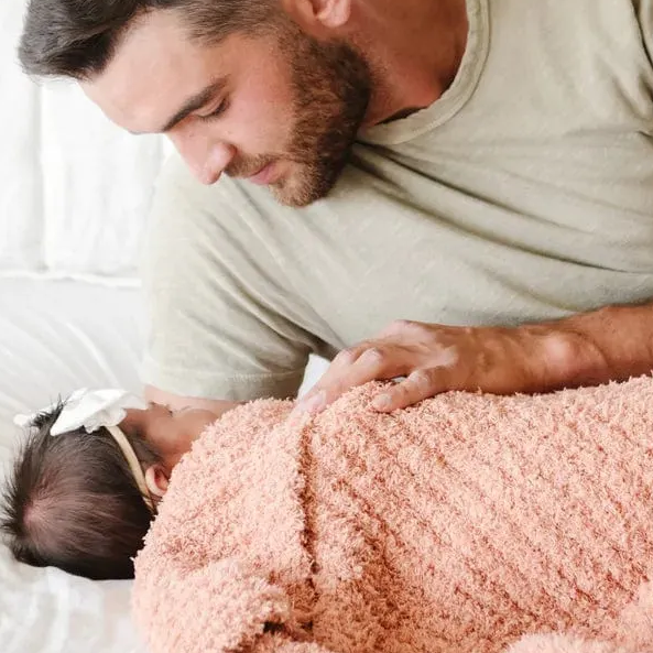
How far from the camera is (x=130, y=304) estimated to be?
1.59 m

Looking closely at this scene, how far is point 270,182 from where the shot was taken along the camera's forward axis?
123 centimetres

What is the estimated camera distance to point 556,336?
119 cm

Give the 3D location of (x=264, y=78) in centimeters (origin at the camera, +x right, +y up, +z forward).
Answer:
(-5, 22, 115)

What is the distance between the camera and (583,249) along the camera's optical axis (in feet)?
4.04

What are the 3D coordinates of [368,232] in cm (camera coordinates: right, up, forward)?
(4, 9, 127)

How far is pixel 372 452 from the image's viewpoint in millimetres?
1038

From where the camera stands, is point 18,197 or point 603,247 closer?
point 603,247

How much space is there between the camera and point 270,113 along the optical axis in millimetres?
1165

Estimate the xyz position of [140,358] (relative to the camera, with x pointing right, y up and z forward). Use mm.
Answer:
(-209, -36, 1504)

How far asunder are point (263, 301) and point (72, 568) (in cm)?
33

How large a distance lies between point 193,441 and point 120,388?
209 mm

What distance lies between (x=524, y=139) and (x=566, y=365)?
213 millimetres

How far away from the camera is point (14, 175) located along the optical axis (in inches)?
59.9

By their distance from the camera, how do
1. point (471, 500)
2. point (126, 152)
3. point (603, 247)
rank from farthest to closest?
point (126, 152)
point (603, 247)
point (471, 500)

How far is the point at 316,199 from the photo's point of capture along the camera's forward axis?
1.27 m

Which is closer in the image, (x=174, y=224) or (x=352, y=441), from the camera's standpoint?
(x=352, y=441)

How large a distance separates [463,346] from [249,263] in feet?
0.84

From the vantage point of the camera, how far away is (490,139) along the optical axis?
123 cm

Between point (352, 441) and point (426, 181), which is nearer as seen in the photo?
point (352, 441)

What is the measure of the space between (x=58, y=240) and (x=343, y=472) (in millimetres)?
666

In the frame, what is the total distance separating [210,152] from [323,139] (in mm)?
103

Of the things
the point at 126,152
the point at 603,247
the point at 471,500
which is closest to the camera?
the point at 471,500
